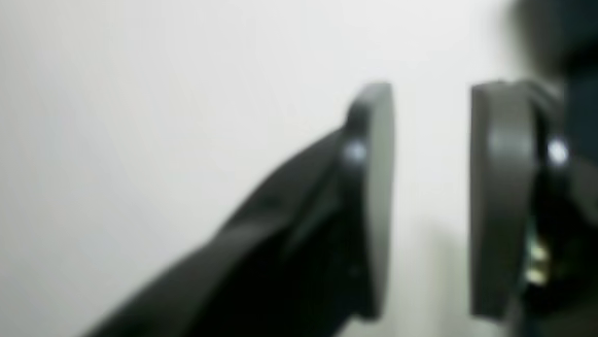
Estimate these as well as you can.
Farther one, point (324, 163) or point (163, 100)?
Point (163, 100).
Please tell me the depth of point (41, 91) as seen from the camera. No need to be exact. Spell it out.
Twenty-two centimetres.
At what distance from the camera does point (584, 188) appear? No need to be exact. Spell it out.
Eight centimetres.
How much distance separates the camera from point (91, 161)? No need to be exact. Spell it out.
Twenty-one centimetres.
